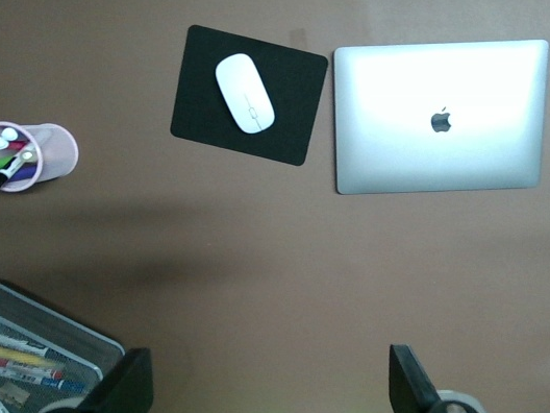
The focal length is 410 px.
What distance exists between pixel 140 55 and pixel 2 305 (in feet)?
1.430

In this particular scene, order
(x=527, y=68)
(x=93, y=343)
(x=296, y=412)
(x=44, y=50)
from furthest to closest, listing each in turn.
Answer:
(x=296, y=412) > (x=93, y=343) > (x=44, y=50) > (x=527, y=68)

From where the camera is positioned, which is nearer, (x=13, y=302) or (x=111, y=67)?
(x=111, y=67)

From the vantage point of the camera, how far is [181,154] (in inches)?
24.34

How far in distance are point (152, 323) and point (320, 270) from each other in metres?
0.292

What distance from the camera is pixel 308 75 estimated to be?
0.580m

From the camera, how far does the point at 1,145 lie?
50.5 cm

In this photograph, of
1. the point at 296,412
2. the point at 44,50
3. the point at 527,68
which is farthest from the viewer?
the point at 296,412

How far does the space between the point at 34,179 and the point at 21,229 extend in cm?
16.6

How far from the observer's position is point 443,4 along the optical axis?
0.545 metres

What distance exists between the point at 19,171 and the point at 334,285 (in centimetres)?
47.9

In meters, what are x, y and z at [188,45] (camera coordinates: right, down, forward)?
(-0.124, -0.231, 0.583)

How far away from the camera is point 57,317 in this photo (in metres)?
0.649

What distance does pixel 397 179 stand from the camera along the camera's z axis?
596 millimetres

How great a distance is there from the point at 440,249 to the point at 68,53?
0.631 metres

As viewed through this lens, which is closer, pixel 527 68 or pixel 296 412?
pixel 527 68

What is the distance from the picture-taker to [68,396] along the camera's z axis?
2.165 feet

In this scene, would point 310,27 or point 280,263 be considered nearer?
point 310,27

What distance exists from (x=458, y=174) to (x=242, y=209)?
33.2 centimetres

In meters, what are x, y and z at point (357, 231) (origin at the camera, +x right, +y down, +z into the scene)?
(0.129, 0.038, 0.622)

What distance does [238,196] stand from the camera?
0.626 meters

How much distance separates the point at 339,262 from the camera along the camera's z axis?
63.5 cm

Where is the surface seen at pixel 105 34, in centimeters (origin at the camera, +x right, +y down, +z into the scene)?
(-24.3, -24.7, 58.9)
